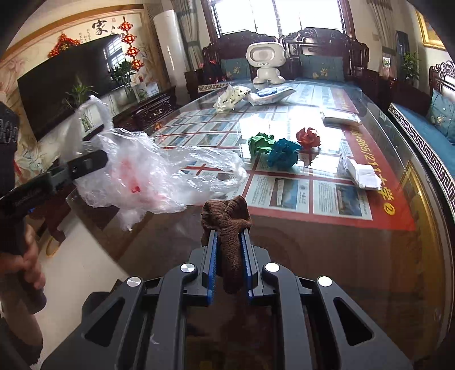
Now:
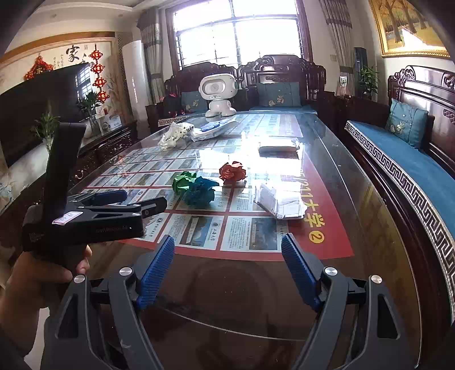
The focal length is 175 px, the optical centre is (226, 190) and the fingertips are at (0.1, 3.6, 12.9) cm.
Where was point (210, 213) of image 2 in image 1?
[294, 176]
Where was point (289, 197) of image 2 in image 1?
[364, 168]
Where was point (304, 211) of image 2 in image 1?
[379, 184]
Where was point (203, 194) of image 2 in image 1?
[287, 156]
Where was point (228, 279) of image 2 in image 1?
[326, 243]
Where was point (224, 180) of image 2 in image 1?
[302, 144]
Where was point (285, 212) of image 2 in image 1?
[365, 182]
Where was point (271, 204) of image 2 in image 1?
[354, 173]
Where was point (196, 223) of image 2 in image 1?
[283, 185]
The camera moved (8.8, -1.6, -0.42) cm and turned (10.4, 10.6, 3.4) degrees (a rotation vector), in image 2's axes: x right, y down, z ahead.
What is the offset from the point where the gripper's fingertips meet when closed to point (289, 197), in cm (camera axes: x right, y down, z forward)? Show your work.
In image 1: (364, 168)
Lens distortion: too large to triangulate
Depth by eye ≈ 27.9 cm
Right of the camera ≈ 10.5 cm
Down from the camera ≈ 1.1 cm
Offset = (right, down, depth) − fingertips = (10.5, 1.1, 27.9) − (0.1, 3.6, 12.9) = (10.4, -2.5, 15.0) cm
Is that point where the fingertips would close? no
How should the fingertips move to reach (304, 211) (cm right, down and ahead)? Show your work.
In image 1: (379, 184)
Lens distortion: too large to triangulate
Depth by eye ≈ 24.4 cm
Right of the camera ≈ 11.7 cm
Down from the camera ≈ 3.1 cm
Offset = (right, down, depth) − fingertips = (11.7, 3.1, 24.4) − (0.1, 3.6, 12.9) = (11.6, -0.5, 11.5) cm
Is that point where the fingertips would close? no
